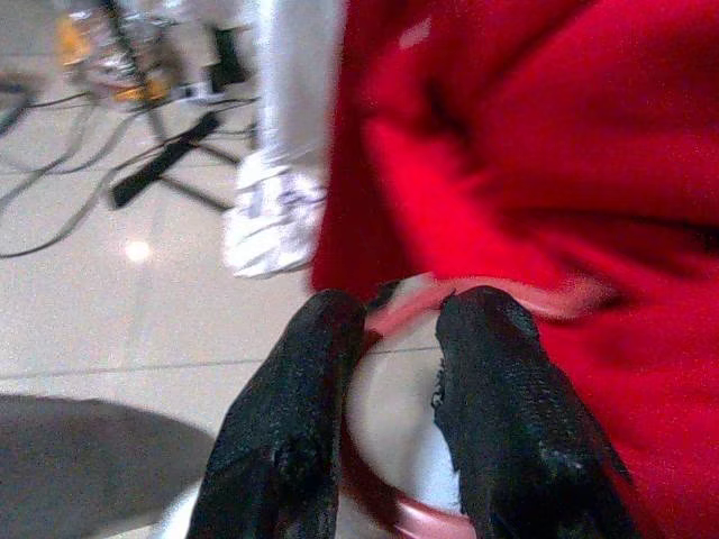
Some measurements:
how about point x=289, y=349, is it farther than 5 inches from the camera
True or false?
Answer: False
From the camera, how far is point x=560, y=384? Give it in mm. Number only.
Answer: 64
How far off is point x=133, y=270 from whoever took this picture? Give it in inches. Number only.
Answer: 38.4
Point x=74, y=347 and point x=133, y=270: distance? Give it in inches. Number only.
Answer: 7.7
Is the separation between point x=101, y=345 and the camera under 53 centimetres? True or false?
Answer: False
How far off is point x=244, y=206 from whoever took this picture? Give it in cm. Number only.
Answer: 107.8
